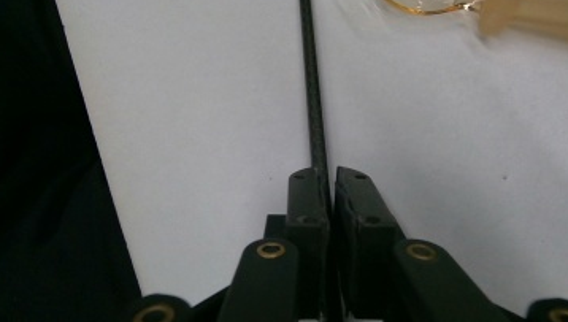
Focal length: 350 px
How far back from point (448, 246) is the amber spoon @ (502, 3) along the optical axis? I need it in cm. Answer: about 2.6 centimetres
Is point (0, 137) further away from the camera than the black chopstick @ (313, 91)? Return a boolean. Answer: true
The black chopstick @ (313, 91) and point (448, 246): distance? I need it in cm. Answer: about 7.0 centimetres
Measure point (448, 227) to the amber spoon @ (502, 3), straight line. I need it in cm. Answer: about 8.9 centimetres
